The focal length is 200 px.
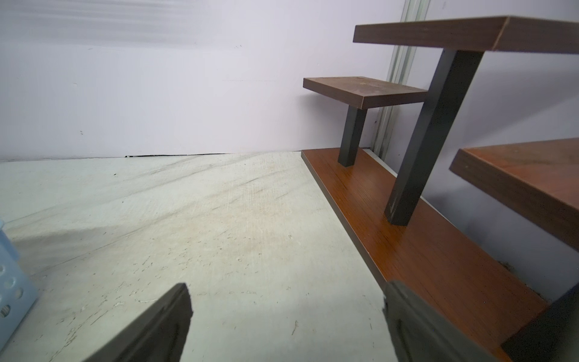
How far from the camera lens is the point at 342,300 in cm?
21.6

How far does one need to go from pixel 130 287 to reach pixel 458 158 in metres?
0.318

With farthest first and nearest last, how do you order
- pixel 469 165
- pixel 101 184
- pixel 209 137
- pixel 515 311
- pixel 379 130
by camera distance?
pixel 379 130 > pixel 209 137 > pixel 101 184 > pixel 515 311 > pixel 469 165

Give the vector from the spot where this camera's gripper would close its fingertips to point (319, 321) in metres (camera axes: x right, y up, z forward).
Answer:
(0.033, -0.081, 0.104)

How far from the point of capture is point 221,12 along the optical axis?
1.197ft

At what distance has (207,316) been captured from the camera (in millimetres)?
197

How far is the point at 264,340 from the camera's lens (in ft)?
0.602

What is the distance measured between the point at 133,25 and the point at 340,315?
0.515 metres

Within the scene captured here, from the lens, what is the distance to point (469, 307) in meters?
0.203

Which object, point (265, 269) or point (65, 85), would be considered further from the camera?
point (65, 85)

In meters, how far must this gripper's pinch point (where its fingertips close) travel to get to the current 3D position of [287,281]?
0.148

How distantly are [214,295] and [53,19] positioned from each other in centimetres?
48.5

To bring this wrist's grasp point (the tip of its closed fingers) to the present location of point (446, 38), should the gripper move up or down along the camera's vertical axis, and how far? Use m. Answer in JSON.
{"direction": "up", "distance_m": 0.140}

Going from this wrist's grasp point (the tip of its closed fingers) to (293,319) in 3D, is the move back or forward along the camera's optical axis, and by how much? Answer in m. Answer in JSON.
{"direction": "forward", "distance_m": 0.104}

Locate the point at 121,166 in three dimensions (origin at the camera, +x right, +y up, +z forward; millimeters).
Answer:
(-342, 20, 422)

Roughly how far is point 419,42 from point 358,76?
0.340 meters

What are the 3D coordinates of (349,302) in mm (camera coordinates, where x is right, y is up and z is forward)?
(67, -124, 215)

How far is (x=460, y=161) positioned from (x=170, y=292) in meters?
0.180

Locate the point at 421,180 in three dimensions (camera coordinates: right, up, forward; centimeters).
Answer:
(18.1, -0.4, 27.0)

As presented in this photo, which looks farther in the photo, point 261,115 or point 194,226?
point 261,115

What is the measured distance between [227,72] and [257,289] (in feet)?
1.235

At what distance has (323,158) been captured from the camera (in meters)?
0.469

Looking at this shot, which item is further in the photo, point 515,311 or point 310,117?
point 310,117

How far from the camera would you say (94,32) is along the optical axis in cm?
34.7

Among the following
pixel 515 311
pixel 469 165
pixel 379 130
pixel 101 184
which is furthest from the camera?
pixel 379 130

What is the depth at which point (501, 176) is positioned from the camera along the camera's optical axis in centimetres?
11.5

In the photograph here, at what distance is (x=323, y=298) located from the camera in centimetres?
21.8
